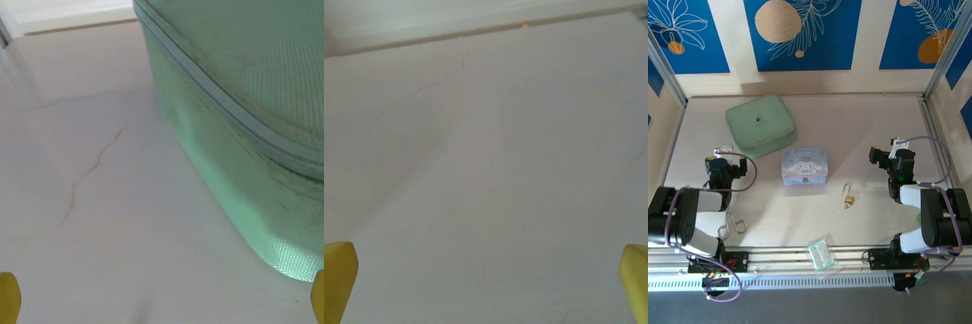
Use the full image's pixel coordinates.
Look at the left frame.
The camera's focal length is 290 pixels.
[request] Report fingertip-to-mint-green zippered fabric case near <278, 112> range. Measure in centimeters.
[reply] About 7.0 cm from the mint-green zippered fabric case near <278, 112>.
[request] Figure out the three-component gripper-frame offset to the green case near <278, 133>. Measure in centimeters.
[reply] Move 3.7 cm right, 4.3 cm up and 2.4 cm forward.
